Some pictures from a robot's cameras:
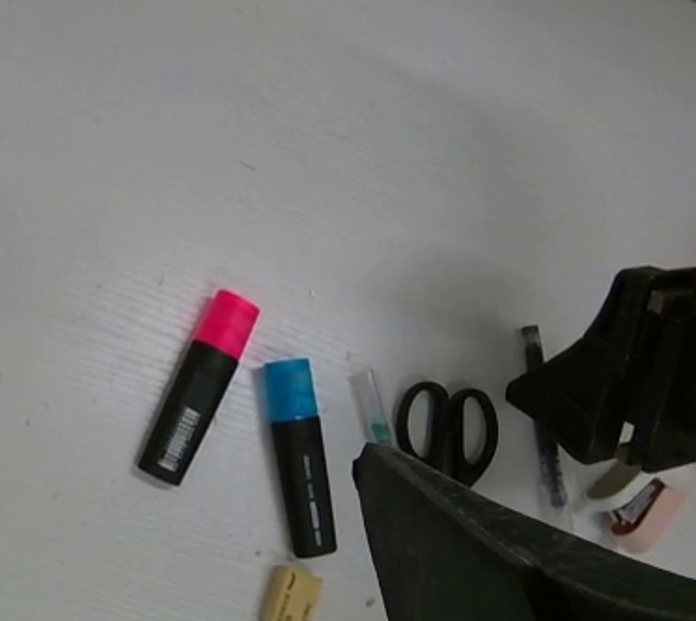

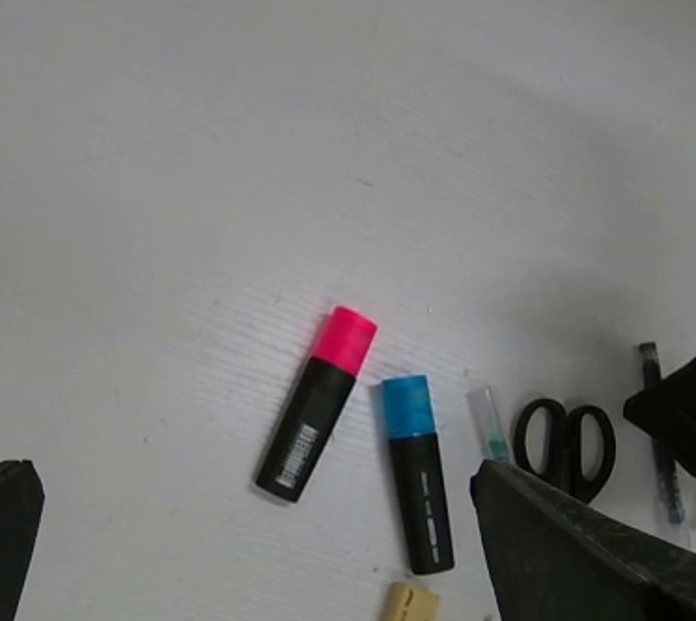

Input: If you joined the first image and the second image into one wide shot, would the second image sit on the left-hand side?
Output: yes
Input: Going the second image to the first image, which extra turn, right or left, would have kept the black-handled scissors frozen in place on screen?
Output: left
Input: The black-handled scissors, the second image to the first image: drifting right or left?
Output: left
